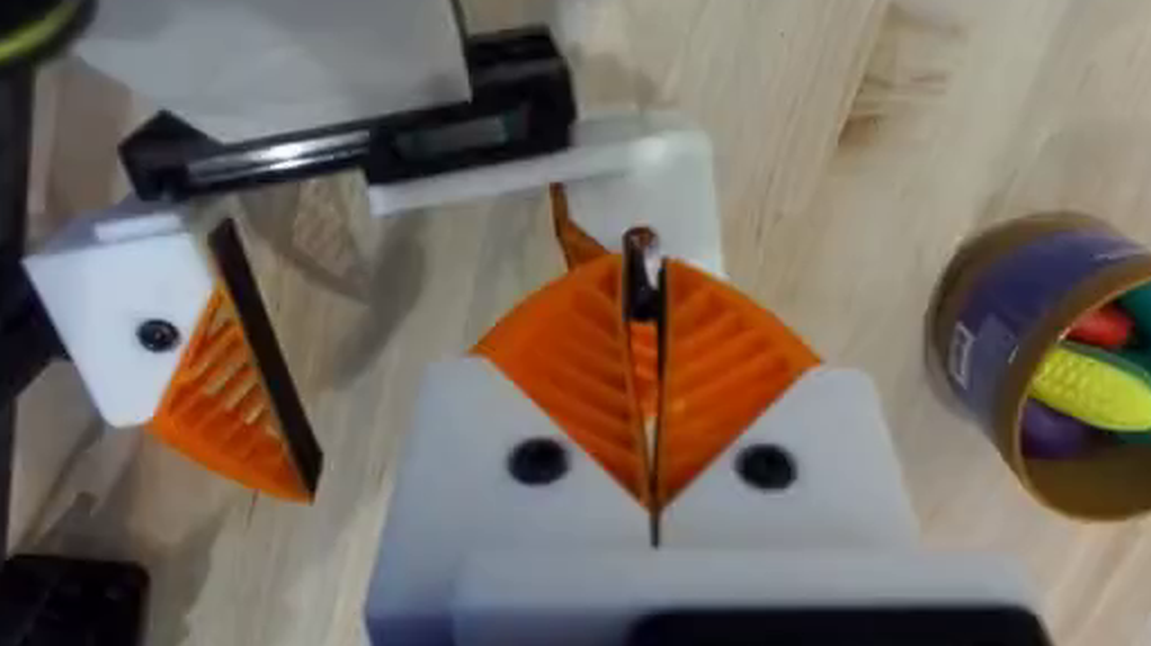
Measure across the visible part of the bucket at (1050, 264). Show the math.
Real span ~ 13.6 cm
Edge pixels: (1035, 496), (1145, 249)
Apparent span = sqrt((1145 - 1035)**2 + (496 - 249)**2) = 270 px
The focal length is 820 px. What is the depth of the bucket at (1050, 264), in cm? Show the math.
Depth = focal length * real span / apparent span = 820 * 13.6 / 270 = 41.3 cm
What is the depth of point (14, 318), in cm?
33.6
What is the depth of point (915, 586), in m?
0.10
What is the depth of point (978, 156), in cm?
43.8
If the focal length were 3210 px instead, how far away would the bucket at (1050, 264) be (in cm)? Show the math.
Depth = focal length * real span / apparent span = 3210 * 13.6 / 270 = 161.7 cm
